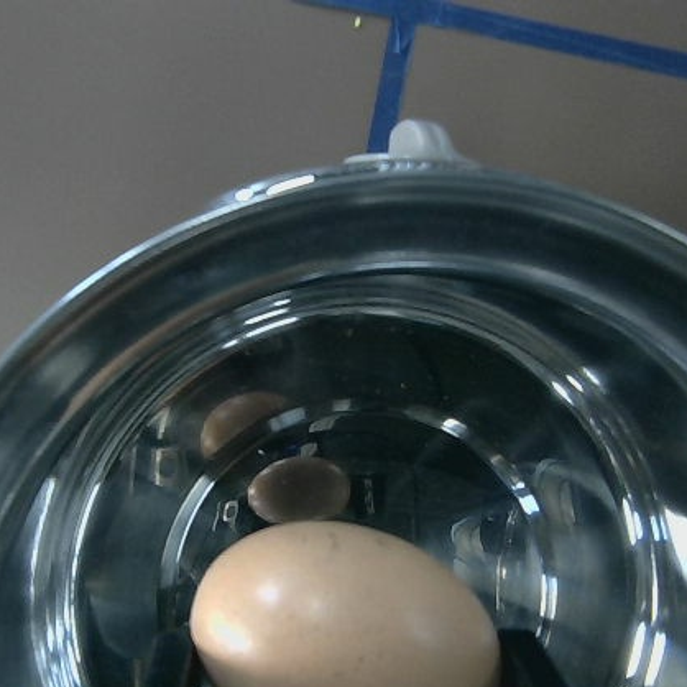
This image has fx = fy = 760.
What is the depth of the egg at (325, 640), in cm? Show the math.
Physical size ≈ 6.1 cm
Edges: (192, 607), (496, 683)
Size in the image = √((496 - 192)² + (683 - 607)²) = 313 px
Distance = focal length × physical size / size in the image = 760 × 6.1 / 313 = 14.8 cm
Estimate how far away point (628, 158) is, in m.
0.30
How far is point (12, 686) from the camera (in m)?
0.19
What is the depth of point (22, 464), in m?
0.17
